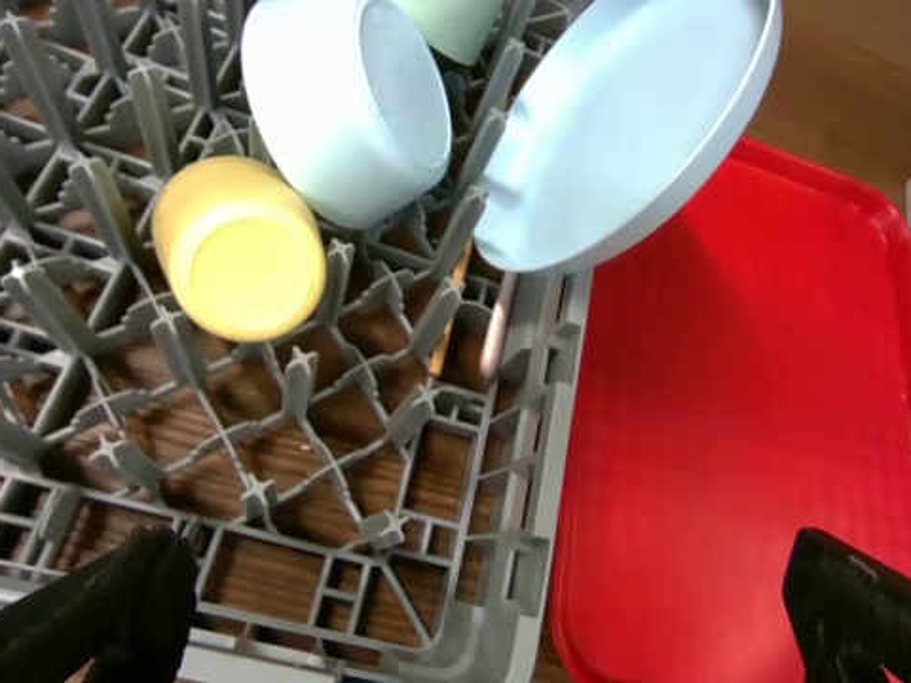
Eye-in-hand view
measured fingertip distance to the red tray @ 758,424 - 37.1 cm
Gripper-view vertical move to the cup @ 234,224 - Up
left or right the cup @ 234,224 - Left
the cup @ 234,224 depth from viewpoint - 22.5 cm
